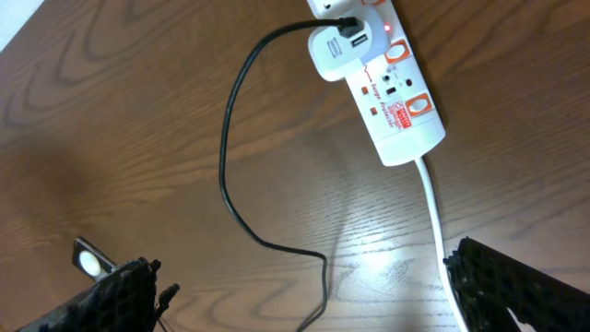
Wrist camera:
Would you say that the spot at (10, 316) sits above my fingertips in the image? No
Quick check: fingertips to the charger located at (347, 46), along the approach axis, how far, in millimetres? 205 millimetres
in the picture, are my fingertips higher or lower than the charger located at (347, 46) Lower
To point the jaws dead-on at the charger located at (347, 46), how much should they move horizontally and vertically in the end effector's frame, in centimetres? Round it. Right by 5 centimetres; up by 6 centimetres
